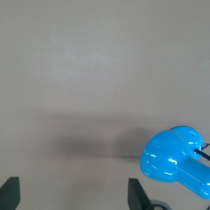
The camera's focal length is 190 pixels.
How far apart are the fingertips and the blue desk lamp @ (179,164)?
25.2 cm
